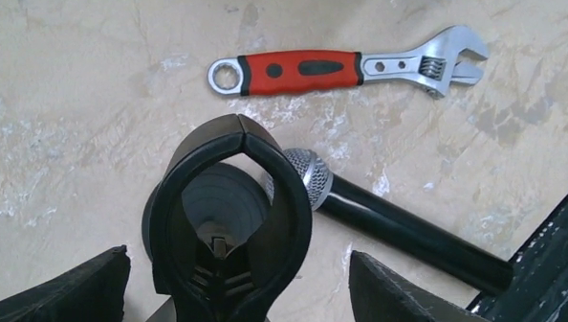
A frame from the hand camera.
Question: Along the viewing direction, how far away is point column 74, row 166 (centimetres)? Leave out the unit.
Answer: 32.7

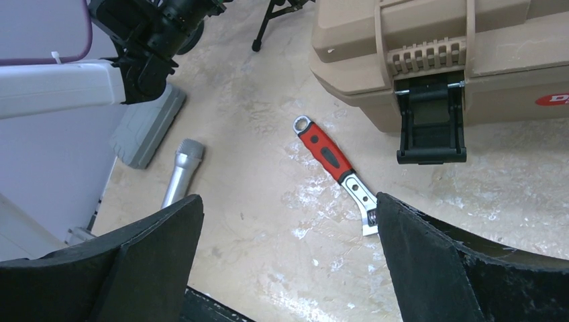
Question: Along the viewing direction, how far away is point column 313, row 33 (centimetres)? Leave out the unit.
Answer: 23.7

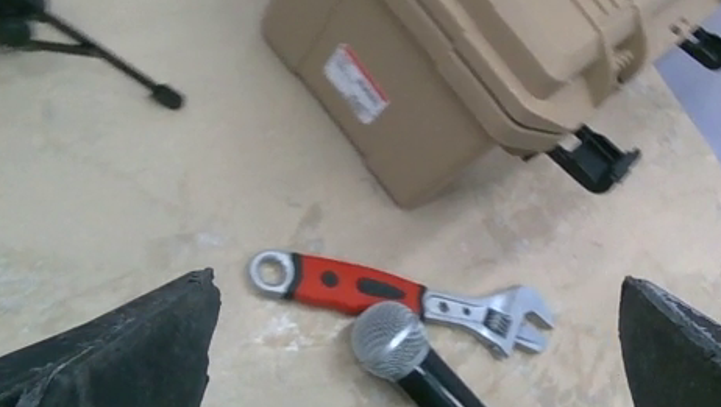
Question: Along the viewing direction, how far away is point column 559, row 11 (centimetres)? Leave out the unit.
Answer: 39.0

